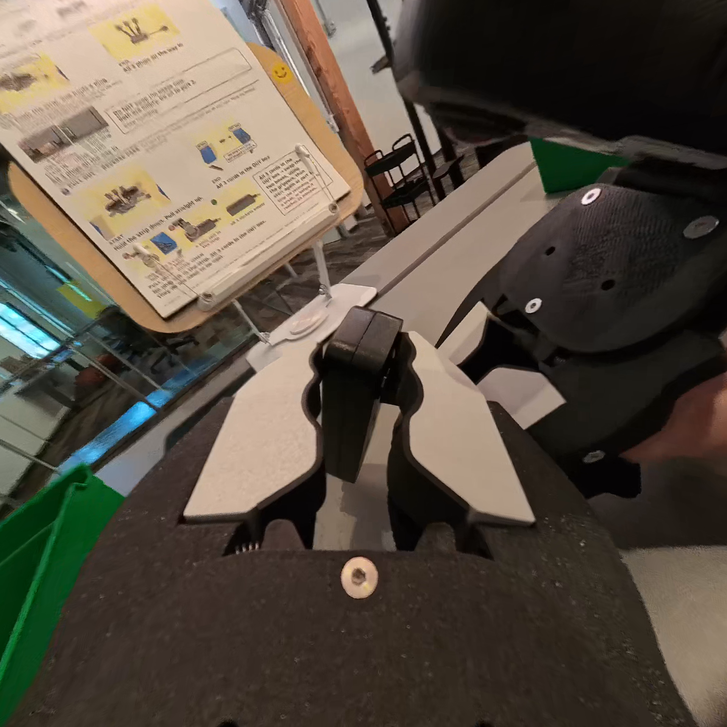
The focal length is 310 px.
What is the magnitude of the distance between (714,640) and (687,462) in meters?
0.074

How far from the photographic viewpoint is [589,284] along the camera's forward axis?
0.095 metres

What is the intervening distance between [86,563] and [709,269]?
0.469 ft

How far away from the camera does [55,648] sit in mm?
45

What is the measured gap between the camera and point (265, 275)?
1.250 feet

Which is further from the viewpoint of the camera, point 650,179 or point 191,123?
point 191,123

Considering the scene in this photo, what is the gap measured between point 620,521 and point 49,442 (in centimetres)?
550.6

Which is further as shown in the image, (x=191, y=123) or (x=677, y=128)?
(x=191, y=123)

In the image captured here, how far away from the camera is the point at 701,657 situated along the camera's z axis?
11.0 centimetres

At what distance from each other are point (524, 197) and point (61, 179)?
0.592 metres

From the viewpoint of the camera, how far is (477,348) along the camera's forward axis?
131 mm

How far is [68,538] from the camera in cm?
19.7

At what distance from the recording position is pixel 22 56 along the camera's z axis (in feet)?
1.040

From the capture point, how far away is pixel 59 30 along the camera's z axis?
32.9 cm

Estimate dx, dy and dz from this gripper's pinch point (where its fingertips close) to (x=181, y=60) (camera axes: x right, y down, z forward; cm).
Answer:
(-20.8, -34.0, 20.7)

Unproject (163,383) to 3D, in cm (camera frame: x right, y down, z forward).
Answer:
(-223.9, 21.8, 341.2)

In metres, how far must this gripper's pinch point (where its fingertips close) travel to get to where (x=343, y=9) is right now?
5.964

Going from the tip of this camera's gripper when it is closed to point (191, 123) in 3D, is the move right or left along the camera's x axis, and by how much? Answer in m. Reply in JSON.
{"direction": "left", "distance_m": 0.198}

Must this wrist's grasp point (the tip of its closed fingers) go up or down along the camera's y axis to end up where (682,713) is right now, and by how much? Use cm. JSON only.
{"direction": "down", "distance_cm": 5.5}

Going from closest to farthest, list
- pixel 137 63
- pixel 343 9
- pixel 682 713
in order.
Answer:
1. pixel 682 713
2. pixel 137 63
3. pixel 343 9

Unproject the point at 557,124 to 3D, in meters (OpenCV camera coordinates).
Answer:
(0.038, -0.047, 0.060)

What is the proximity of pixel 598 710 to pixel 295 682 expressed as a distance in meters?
0.038

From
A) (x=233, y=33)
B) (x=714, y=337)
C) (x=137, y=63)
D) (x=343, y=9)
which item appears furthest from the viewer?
(x=343, y=9)

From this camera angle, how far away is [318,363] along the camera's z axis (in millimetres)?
121

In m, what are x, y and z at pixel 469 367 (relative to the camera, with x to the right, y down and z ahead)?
(0.047, 0.002, 0.135)

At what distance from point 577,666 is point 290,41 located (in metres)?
5.236

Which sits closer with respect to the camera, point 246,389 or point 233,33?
point 246,389
